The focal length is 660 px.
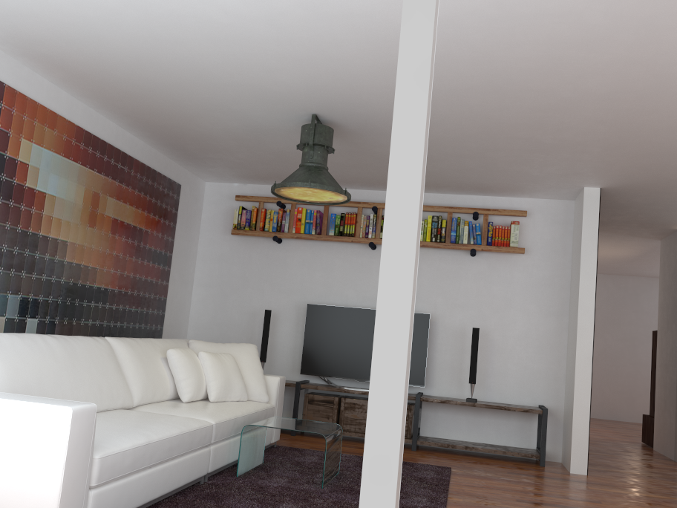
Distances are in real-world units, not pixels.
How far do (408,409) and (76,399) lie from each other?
3417mm

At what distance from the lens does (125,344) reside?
4341 millimetres

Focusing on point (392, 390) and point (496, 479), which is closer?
point (392, 390)

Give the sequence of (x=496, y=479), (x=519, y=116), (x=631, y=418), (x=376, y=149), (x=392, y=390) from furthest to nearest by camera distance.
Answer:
(x=631, y=418), (x=376, y=149), (x=496, y=479), (x=519, y=116), (x=392, y=390)

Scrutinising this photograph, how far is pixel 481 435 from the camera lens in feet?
20.6

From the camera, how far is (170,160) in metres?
6.35

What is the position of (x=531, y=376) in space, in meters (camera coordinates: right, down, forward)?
(1.85, 1.18, 6.27)

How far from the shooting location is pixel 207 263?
7.07 metres

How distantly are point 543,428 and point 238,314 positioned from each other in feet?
10.5

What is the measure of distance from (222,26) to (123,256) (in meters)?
2.76

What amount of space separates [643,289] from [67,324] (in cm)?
981

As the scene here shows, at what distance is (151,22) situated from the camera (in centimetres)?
348

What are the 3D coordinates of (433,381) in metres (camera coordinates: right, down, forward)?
(0.93, 1.25, 6.44)

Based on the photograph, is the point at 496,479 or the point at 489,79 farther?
the point at 496,479

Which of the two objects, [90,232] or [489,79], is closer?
[489,79]

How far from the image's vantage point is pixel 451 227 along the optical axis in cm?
642

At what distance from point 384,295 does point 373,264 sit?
5086 millimetres

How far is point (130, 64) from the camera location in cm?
409

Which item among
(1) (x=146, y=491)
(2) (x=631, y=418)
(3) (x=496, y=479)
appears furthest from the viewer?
(2) (x=631, y=418)

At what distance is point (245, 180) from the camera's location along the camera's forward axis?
6.93m

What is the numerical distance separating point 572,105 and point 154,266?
394 centimetres

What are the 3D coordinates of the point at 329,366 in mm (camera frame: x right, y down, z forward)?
(-90, 1105, 6465)

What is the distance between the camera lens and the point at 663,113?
402 centimetres
